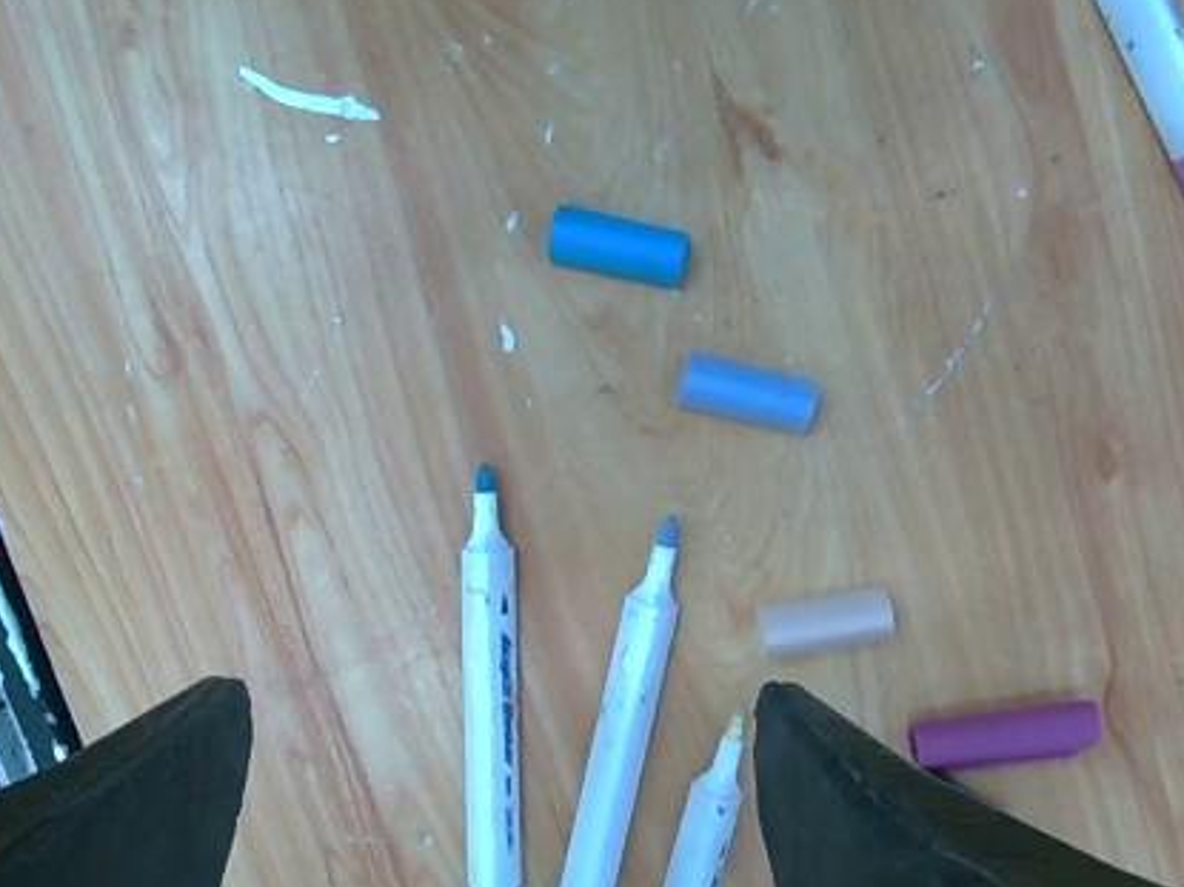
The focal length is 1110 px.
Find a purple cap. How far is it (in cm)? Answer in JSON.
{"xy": [1045, 731], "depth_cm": 25.5}
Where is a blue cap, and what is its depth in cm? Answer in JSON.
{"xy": [720, 389], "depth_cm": 24.9}
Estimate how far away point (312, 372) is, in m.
0.265
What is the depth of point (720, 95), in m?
0.248
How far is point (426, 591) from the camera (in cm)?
27.2
